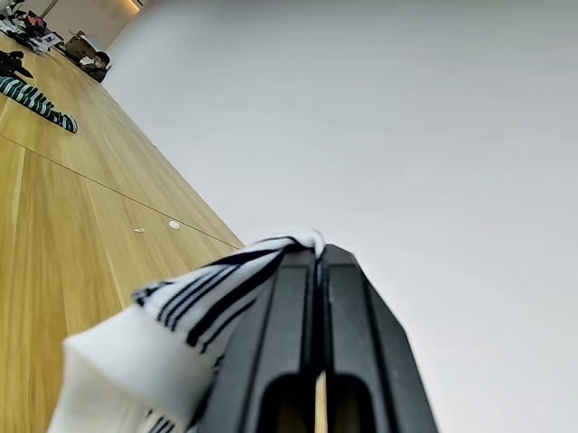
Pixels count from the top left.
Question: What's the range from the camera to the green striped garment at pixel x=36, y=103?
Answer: 66.9 cm

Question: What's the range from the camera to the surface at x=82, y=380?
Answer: 8.5 cm

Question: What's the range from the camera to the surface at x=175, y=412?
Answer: 8.4 cm

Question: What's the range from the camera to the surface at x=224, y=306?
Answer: 8.5 cm

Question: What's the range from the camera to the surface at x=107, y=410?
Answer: 8.7 cm

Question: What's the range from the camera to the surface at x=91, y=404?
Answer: 8.7 cm

